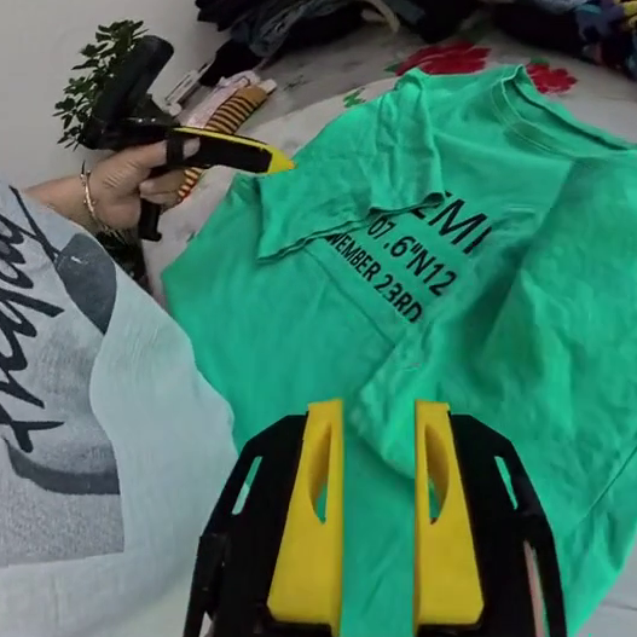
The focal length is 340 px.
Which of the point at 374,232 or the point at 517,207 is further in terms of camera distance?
the point at 374,232

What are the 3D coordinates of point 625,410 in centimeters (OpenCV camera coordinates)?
(17.8, 4.1, 14.2)

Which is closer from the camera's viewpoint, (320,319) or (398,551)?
(398,551)

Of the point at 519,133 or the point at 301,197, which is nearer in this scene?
the point at 519,133

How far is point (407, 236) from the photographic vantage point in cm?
29.1

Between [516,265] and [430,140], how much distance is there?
0.566 feet

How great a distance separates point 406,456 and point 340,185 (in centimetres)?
29.6

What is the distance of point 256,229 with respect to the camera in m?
0.44

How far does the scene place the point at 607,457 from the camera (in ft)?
0.46

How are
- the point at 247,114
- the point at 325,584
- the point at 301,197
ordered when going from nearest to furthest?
the point at 325,584 → the point at 301,197 → the point at 247,114

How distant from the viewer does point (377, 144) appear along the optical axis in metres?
0.38

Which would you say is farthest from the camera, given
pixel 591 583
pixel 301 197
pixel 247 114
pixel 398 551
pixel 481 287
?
pixel 247 114

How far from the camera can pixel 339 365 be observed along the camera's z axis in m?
0.28

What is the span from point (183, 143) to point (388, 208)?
18.6 cm

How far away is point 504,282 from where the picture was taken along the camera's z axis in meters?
0.23

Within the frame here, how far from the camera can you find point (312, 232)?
14.19 inches

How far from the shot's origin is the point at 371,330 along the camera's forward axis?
10.68 inches

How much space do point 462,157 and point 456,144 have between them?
0.02m

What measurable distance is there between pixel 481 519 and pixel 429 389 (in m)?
0.17

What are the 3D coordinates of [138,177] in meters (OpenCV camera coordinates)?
(-0.155, -0.130, 0.272)

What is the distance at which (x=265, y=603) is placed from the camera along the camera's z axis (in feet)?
0.16

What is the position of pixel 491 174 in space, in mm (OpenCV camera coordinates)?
(147, -136, 273)

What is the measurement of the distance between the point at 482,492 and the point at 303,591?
4.9 cm
